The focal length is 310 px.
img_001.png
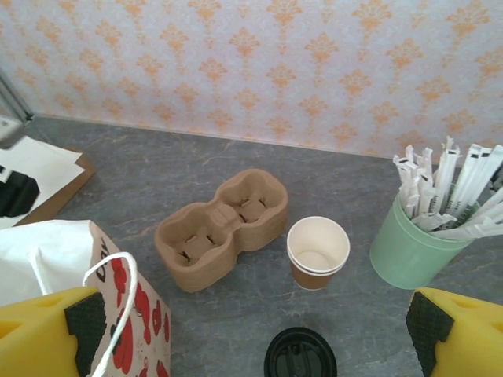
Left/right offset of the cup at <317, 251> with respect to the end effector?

right by 10.4 cm

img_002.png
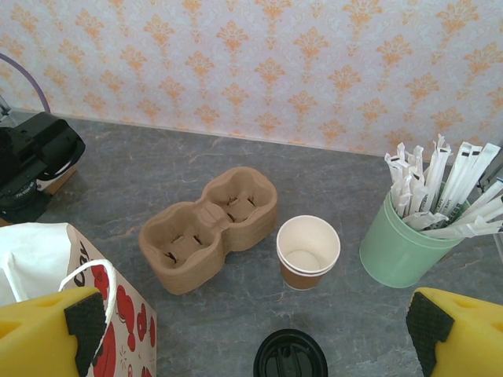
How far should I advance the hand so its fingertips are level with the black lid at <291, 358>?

18.7 cm

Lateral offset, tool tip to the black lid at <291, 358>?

right by 4.7 cm

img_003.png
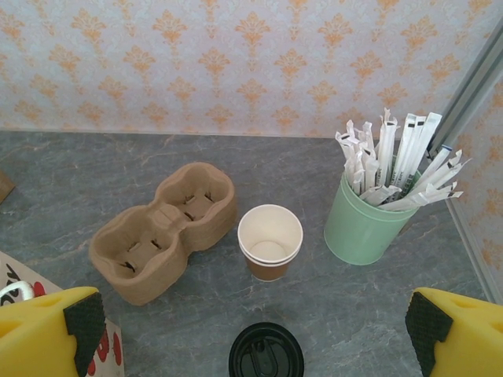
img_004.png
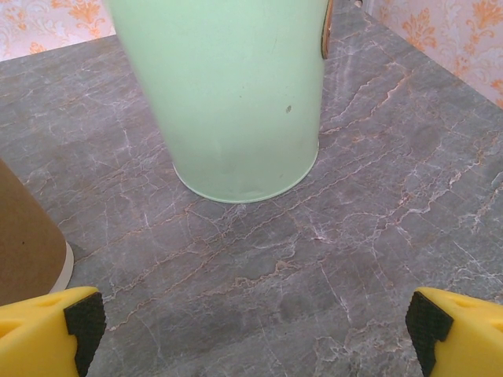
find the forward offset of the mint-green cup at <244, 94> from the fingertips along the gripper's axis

6.8 cm

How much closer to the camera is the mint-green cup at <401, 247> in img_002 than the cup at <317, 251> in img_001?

10.2 cm

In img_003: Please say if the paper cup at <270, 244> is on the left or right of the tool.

right

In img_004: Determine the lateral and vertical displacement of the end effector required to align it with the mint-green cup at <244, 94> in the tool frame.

left by 0.5 cm and up by 5.0 cm

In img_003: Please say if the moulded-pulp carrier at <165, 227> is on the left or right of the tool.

left

